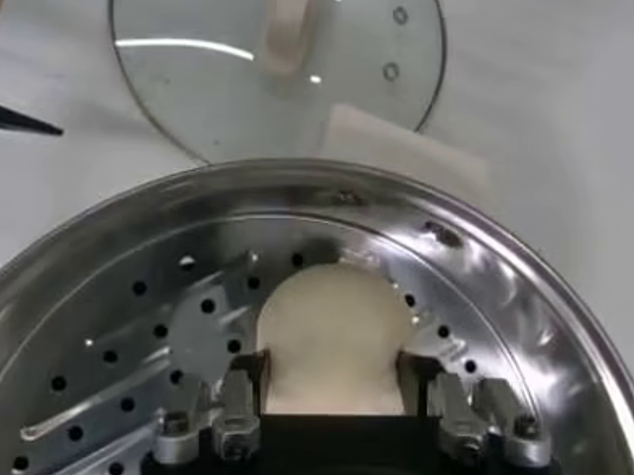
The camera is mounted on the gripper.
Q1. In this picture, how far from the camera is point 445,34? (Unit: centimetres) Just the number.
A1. 46.2

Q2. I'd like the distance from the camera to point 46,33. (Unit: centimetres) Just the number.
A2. 40.5

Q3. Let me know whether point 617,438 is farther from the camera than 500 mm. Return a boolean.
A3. false

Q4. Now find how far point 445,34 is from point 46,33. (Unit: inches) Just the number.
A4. 12.9

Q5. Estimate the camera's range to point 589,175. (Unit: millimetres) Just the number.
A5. 480

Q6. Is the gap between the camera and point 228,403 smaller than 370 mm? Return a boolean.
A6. true

